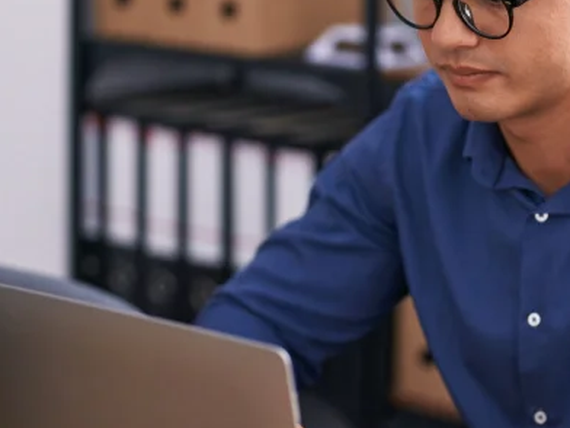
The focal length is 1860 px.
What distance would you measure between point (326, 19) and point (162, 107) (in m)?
0.35

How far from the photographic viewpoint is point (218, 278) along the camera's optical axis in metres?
3.35

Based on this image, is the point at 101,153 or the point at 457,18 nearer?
the point at 457,18

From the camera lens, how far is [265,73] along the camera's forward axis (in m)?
3.77

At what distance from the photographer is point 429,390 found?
3.24 m

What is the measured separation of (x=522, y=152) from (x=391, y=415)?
5.29 feet

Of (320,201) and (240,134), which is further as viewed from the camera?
(240,134)

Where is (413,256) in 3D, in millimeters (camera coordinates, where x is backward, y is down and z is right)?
(-1853, 43, 128)

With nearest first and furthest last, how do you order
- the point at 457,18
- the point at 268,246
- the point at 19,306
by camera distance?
the point at 19,306
the point at 457,18
the point at 268,246

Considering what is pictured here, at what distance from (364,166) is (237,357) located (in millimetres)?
717

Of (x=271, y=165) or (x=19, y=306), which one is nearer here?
(x=19, y=306)

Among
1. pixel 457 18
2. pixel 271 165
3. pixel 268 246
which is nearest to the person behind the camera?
pixel 457 18

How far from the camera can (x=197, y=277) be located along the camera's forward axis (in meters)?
3.40

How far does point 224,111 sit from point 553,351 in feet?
5.93

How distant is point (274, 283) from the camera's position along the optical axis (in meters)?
1.90

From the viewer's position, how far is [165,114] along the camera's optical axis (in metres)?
3.45

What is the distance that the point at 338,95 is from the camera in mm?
3608

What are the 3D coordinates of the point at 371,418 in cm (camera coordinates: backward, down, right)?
(-330, 36, 15)

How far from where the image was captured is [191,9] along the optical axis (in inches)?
136

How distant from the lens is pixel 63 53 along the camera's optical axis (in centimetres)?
367

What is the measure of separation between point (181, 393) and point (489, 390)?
63 cm

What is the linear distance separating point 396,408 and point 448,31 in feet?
5.90

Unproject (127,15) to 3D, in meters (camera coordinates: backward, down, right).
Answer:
(-3.56, -0.38, -0.30)
